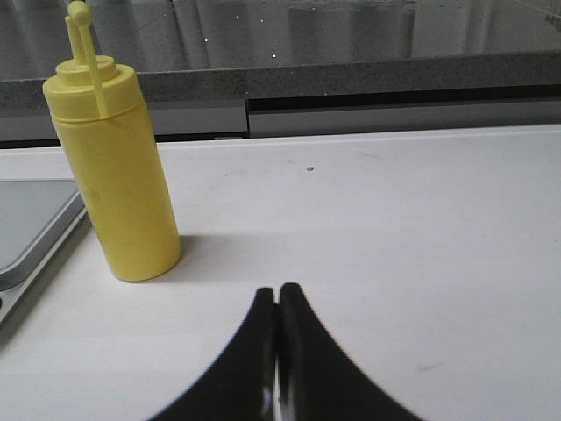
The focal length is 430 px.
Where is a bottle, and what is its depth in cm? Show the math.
Position in the image: (113, 167)
Endpoints: (66, 154), (152, 127)
Span in the image = √((152 − 66)² + (154 − 127)²) = 90 px
Real span ≈ 6.0 cm
Distance from the camera = focal length × real span / span in the image = 430 × 6.0 / 90 = 28.7 cm
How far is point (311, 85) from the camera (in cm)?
53.4
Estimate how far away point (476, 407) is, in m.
0.250
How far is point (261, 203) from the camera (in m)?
0.449
